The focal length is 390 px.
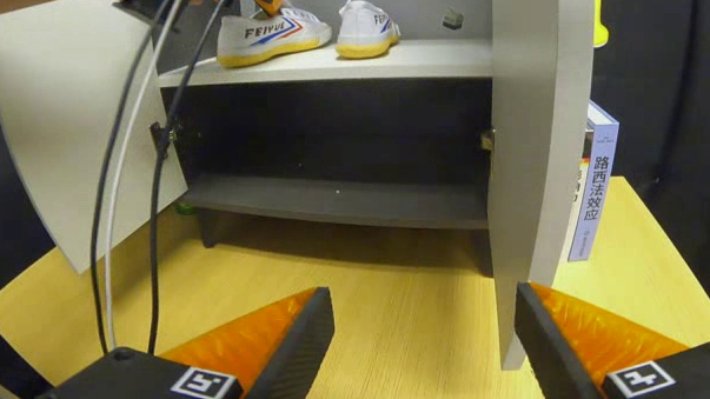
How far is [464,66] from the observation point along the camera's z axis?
0.352 metres

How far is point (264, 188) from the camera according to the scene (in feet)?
1.874

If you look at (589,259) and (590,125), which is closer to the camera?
(590,125)

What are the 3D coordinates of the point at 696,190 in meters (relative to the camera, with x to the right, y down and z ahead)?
(0.858, 0.030, 0.672)

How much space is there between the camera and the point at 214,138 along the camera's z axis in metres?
0.650

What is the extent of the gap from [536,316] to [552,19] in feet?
0.417

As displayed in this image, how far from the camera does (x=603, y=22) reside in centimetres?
62.2

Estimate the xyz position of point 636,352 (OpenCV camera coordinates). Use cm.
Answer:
(7.5, 5.6, 7.7)

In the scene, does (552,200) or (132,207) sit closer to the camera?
(552,200)

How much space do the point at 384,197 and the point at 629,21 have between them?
2.426 feet

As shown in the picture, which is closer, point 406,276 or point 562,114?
point 562,114

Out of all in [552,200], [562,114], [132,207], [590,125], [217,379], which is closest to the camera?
[217,379]

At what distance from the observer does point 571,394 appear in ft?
0.246

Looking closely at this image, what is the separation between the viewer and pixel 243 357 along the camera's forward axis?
10.4 centimetres

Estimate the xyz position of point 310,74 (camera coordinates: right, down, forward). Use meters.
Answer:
(-0.054, -0.155, 0.400)

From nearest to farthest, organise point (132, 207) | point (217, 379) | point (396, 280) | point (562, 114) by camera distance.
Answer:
1. point (217, 379)
2. point (562, 114)
3. point (132, 207)
4. point (396, 280)

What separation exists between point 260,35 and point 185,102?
7.91 inches

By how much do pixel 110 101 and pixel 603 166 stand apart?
2.131ft

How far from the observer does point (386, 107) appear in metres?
0.684

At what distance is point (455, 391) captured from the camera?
36.5 cm

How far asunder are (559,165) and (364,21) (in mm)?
334

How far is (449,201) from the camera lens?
0.490m

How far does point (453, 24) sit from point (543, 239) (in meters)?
0.533
